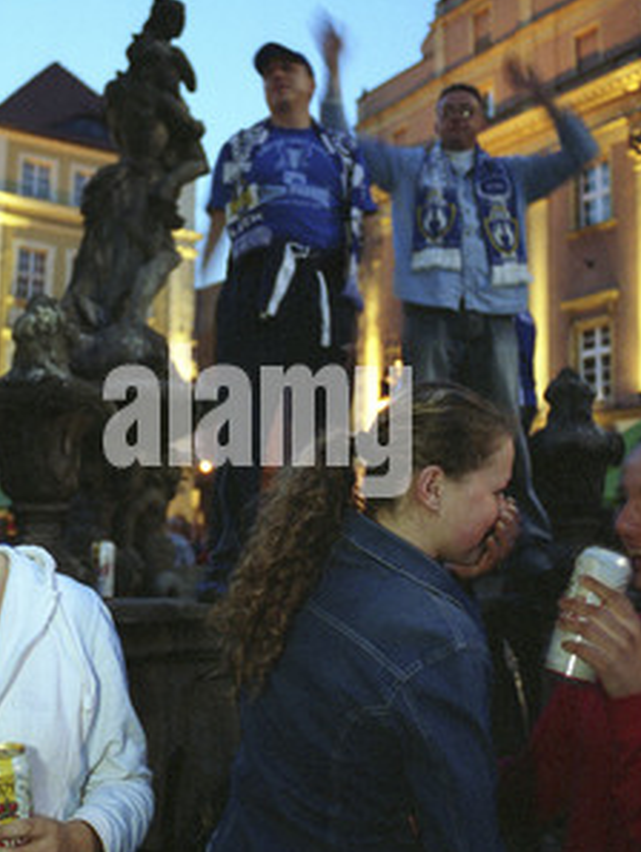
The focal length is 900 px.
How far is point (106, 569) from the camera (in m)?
4.559
